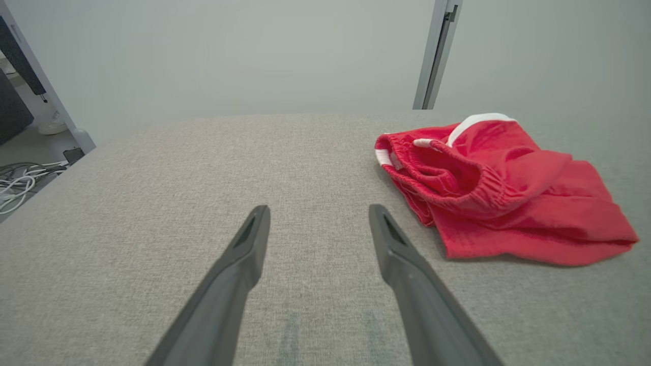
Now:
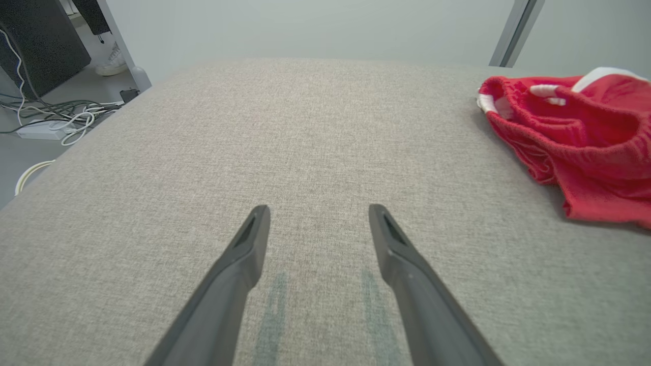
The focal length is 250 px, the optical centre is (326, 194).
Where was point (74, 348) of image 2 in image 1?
out of view
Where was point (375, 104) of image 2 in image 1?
[291, 163]
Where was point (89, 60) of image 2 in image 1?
[32, 119]
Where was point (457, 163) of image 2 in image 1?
[357, 215]
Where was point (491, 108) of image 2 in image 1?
[385, 160]
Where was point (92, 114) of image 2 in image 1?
[33, 177]
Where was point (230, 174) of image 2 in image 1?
[142, 251]
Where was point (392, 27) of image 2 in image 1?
[324, 79]
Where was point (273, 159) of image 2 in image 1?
[186, 231]
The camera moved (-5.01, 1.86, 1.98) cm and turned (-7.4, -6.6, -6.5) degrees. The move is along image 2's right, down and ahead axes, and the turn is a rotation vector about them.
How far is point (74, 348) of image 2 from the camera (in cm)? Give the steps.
Match in image 1: out of view, so can't triangulate
Depth ≈ 11.6 cm
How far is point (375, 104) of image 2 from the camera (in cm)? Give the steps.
Match in image 1: (291, 163)
Lens distortion: small
With the camera's turn undone = (291, 163) rotated by (7.4, 6.6, 6.5) degrees = (325, 128)
Shift in x = 325 − 375 = -50 px
Pixels from centre = 325 − 326 = -1 px
Depth = (focal length × move right − pixels from centre × move ahead) ÷ shift = (250 × (-5.01) − (-1) × 1.98) ÷ (-50) = (-1252.5 − (-1.98)) ÷ (-50) = -1250.52 ÷ (-50) = 25.0 cm
